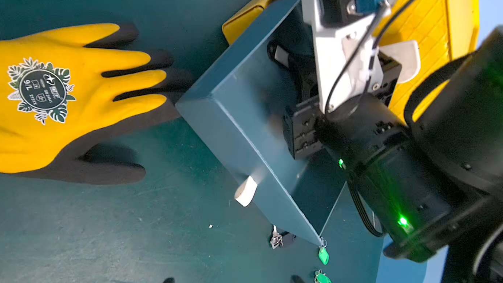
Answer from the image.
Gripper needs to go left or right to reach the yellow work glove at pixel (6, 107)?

left

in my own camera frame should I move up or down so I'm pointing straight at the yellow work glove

up

